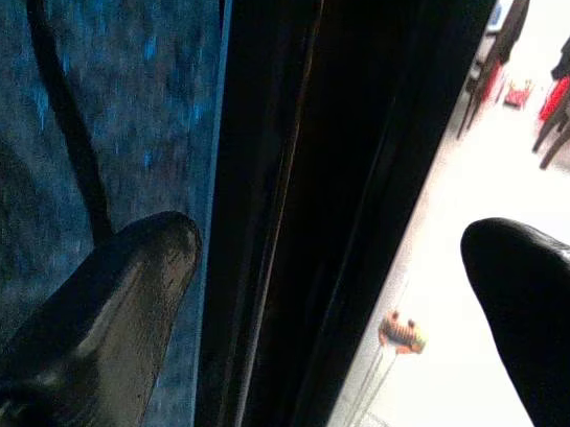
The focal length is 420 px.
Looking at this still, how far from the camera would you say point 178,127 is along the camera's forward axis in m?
0.114

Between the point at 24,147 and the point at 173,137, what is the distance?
0.121 feet

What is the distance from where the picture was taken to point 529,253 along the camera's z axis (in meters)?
0.080

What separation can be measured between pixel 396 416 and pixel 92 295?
1.035 meters

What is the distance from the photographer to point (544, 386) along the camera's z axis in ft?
0.248

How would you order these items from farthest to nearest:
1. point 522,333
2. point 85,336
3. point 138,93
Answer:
point 138,93, point 522,333, point 85,336

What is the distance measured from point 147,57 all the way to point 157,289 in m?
0.057

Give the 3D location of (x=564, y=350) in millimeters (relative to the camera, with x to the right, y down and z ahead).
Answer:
(47, 23, 71)

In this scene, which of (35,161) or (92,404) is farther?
(35,161)

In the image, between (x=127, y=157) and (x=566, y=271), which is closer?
(x=566, y=271)

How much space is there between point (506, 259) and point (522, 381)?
0.93 inches

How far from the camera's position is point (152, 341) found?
0.077 metres

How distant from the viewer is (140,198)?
12.3cm

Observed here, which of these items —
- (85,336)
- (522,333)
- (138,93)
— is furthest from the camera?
(138,93)

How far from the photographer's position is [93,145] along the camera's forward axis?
111 mm

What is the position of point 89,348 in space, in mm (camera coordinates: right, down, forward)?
(-27, 19, 59)

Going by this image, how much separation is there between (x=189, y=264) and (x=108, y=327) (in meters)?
0.039

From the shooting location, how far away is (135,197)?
122 mm

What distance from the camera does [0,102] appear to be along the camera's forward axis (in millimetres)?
101

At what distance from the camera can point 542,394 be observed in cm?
7.6

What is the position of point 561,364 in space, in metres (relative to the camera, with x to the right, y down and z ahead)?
(0.047, 0.026, 0.071)

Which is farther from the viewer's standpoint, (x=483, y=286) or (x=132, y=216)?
(x=132, y=216)
